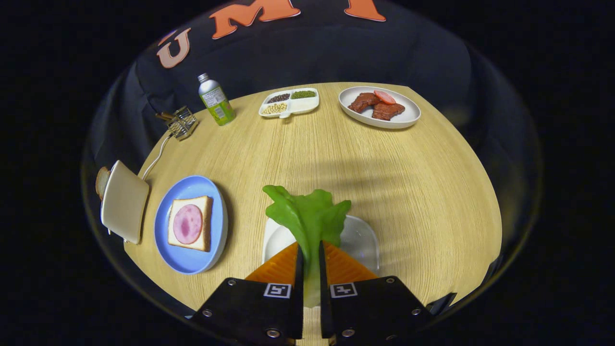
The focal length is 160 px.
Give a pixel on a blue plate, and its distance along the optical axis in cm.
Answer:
[192,259], 17.6 cm

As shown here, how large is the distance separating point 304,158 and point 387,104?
26.0 centimetres

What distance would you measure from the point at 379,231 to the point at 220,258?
241mm

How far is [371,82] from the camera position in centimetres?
50.0

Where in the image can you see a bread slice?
(101, 181)

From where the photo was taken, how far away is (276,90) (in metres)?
0.51

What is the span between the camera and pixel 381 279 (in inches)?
2.55

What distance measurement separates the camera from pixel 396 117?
1.026ft

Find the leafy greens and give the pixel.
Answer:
[307, 214]

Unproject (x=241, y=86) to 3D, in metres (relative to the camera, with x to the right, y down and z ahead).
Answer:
(-0.314, -0.479, 0.542)

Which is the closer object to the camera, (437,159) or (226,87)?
(437,159)

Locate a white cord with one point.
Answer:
[154, 161]

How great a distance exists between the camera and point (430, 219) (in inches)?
7.16

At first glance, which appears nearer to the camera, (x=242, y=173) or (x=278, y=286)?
(x=278, y=286)

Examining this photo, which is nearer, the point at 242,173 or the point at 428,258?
the point at 428,258

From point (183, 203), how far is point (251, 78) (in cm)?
61.9

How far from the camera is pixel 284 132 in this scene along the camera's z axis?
330 millimetres

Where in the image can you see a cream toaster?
[124, 201]

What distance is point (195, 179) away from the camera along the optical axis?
24.7cm

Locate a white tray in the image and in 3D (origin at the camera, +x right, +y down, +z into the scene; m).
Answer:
(362, 240), at (0.065, 0.089, 0.178)

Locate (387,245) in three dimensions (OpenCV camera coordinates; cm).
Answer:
(10.1, 10.0, 17.5)

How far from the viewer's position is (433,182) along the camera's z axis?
21.5 cm

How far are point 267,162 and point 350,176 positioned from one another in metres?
0.15
